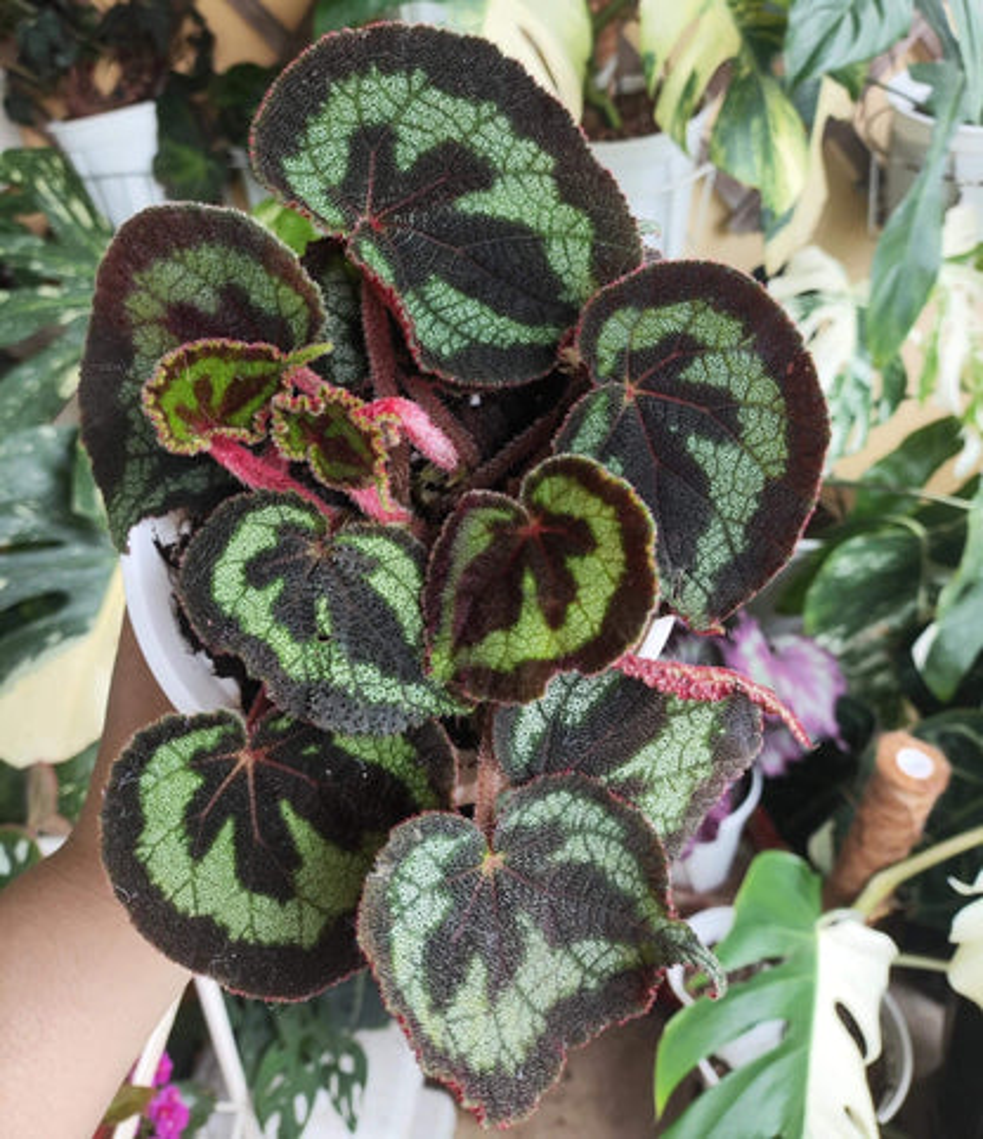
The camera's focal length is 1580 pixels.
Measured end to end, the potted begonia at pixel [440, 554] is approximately 30.5 cm.
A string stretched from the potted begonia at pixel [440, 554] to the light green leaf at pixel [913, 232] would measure 41.8 cm.
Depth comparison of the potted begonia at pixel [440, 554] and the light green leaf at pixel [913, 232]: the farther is the light green leaf.
